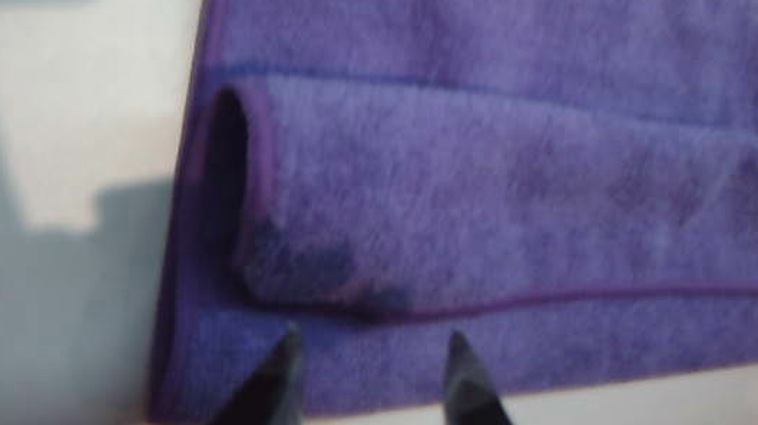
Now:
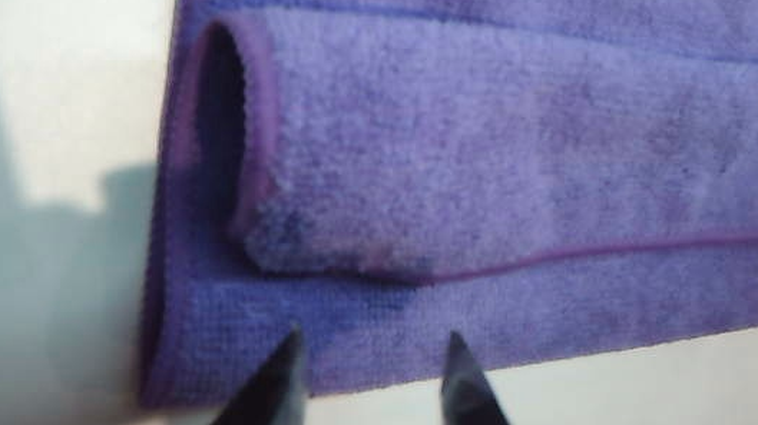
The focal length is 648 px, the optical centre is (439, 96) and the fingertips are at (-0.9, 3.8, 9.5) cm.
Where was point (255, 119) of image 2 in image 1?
[255, 166]
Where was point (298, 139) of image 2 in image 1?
[291, 183]
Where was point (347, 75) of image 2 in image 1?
[334, 130]
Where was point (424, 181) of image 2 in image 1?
[402, 222]
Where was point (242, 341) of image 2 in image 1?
[242, 363]
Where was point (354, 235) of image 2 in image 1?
[339, 269]
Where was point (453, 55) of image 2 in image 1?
[428, 115]
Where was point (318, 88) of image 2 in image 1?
[310, 141]
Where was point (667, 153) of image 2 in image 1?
[627, 206]
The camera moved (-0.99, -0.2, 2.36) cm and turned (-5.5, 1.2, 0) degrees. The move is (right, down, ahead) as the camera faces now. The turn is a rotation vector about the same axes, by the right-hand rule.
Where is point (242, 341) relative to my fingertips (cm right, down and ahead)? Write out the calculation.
In image 1: (242, 363)
Lens distortion: small
Without the rotation = (242, 363) rotated by (5.5, -1.2, 0) degrees = (234, 294)
Parallax in y = 294 - 341 = -47 px
Pixels from centre = 294 - 96 = 198 px
Depth = (focal length · move down - pixels from centre · move ahead) / parallax = (648 · (-0.2) - 198 · 2.36) / (-47) = (-129.6 - 467.28) / (-47) = -596.88 / (-47) = 12.7 cm
Right of the camera = (x - centre x) · depth / focal length = (242 - 439) · 12.7 / 648 = -3.9 cm
Down from the camera = (y - centre y) · depth / focal length = (341 - 96) · 12.7 / 648 = 4.8 cm
Offset = (right, down, depth) - fingertips = (-3.9, 4.8, 12.7) - (-0.9, 3.8, 9.5) = (-3.0, 1.0, 3.2) cm
Would closing now pinch that exact spot? no
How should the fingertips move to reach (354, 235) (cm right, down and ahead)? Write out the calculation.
In image 1: (339, 269)
Lens distortion: small
Without the rotation = (339, 269) rotated by (5.5, -1.2, 0) degrees = (327, 204)
Parallax in y = 204 - 235 = -31 px
Pixels from centre = 204 - 96 = 108 px
Depth = (focal length · move down - pixels from centre · move ahead) / parallax = (648 · (-0.2) - 108 · 2.36) / (-31) = (-129.6 - 254.88) / (-31) = -384.48 / (-31) = 12.4 cm
Right of the camera = (x - centre x) · depth / focal length = (354 - 439) · 12.4 / 648 = -1.6 cm
Down from the camera = (y - centre y) · depth / focal length = (235 - 96) · 12.4 / 648 = 2.7 cm
Offset = (right, down, depth) - fingertips = (-1.6, 2.7, 12.4) - (-0.9, 3.8, 9.5) = (-0.7, -1.1, 2.9) cm
Would closing now pinch that exact spot? no
